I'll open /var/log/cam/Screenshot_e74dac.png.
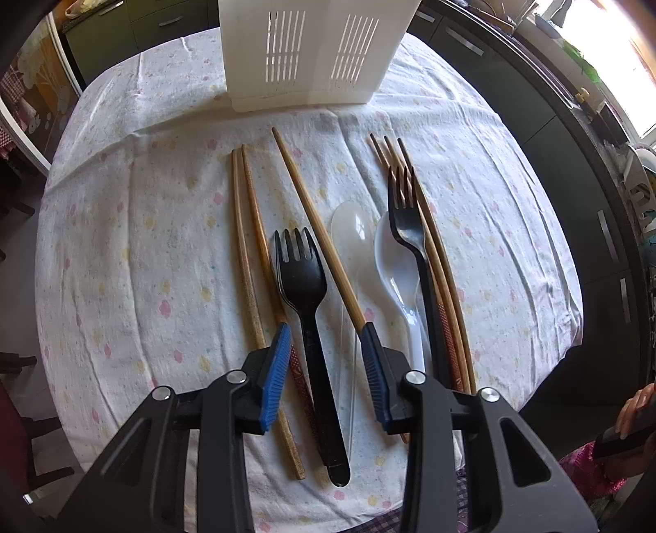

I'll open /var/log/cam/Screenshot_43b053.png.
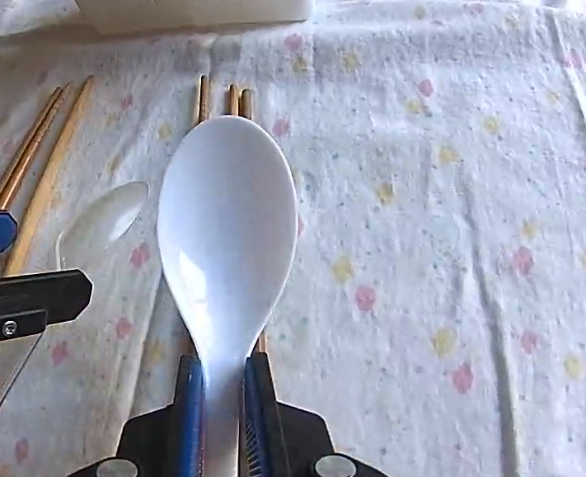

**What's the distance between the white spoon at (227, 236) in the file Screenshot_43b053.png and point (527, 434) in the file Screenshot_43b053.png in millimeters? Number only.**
114

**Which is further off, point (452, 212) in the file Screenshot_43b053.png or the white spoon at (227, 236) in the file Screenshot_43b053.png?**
point (452, 212) in the file Screenshot_43b053.png

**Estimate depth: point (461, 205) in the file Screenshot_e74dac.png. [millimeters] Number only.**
195

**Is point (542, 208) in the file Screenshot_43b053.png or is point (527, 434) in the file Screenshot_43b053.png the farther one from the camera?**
point (542, 208) in the file Screenshot_43b053.png

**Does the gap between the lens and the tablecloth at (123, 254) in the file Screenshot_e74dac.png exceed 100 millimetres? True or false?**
True

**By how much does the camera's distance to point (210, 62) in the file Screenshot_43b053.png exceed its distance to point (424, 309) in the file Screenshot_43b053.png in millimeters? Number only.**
69

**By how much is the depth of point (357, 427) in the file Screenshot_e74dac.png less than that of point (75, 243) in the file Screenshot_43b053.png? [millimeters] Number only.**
65

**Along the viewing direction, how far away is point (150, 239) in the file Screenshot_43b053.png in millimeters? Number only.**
196

